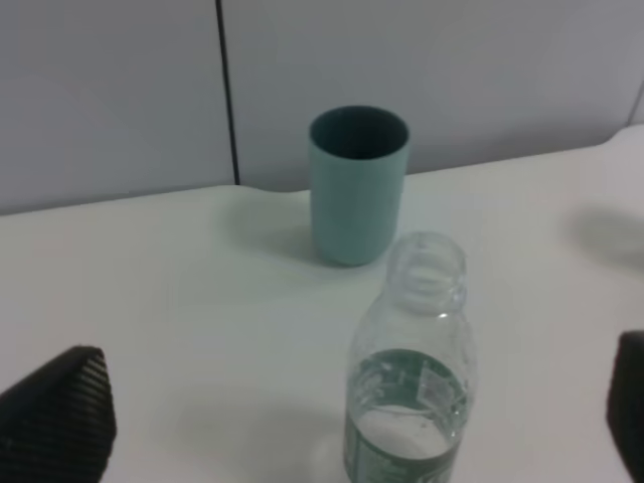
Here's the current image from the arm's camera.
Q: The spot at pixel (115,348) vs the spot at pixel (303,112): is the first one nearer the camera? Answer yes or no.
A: Yes
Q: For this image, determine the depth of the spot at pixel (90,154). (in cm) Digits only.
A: 52.9
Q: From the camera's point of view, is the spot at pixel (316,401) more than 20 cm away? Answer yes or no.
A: Yes
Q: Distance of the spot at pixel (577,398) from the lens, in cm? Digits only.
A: 37.9
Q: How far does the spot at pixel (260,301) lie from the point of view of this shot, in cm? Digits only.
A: 45.1
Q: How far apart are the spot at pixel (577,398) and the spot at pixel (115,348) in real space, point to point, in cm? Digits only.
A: 29.7
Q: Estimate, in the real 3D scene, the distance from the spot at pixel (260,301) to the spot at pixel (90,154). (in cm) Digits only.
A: 21.0
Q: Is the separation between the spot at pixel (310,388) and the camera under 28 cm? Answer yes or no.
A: No
